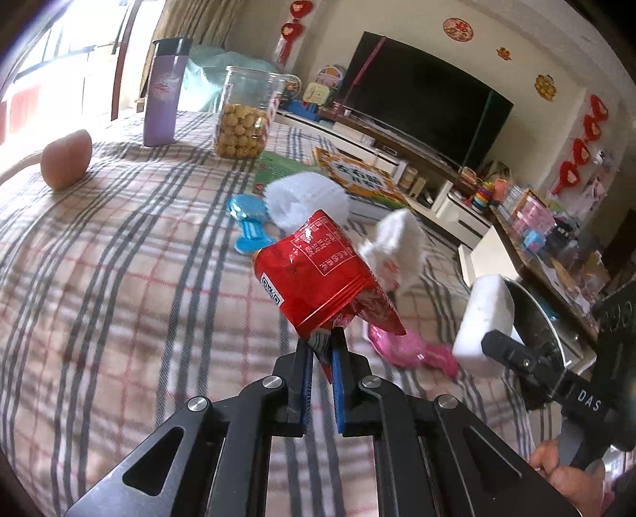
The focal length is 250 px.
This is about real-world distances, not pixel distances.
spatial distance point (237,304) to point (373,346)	10.9 cm
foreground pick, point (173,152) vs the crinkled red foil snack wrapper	The crinkled red foil snack wrapper
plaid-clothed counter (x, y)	(119,278)
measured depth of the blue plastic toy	22.9 cm
